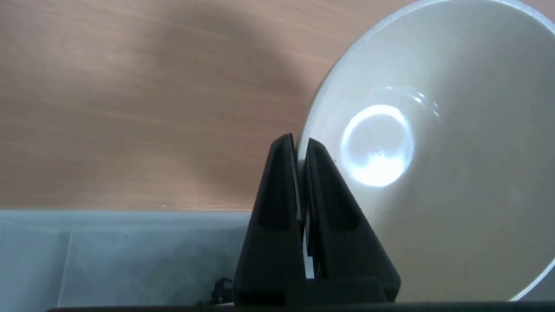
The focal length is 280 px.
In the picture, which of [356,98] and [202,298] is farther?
[202,298]

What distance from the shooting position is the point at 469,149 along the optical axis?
0.549 feet

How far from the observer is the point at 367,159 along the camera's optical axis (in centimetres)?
17.1

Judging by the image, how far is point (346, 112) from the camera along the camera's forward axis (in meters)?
0.158

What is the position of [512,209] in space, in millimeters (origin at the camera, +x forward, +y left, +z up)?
(156, -132, -28)

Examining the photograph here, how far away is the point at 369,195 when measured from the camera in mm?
172

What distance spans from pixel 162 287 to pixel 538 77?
0.916 m

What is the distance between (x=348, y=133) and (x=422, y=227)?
0.239ft

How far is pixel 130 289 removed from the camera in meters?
0.780

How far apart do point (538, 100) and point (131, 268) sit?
911 millimetres

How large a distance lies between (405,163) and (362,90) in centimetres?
5.8

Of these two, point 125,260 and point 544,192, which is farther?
point 125,260

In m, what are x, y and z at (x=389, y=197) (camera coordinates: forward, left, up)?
(0.175, -0.071, -0.023)

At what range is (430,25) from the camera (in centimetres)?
12.8

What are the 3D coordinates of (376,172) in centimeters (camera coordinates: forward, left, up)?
(17.3, -6.2, -0.8)

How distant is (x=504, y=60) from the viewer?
14.0cm

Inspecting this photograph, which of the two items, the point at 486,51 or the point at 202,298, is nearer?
the point at 486,51

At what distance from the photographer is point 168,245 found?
84.3 cm

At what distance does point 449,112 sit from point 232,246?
0.859 m

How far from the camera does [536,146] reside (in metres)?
0.149

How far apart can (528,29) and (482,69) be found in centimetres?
2.7
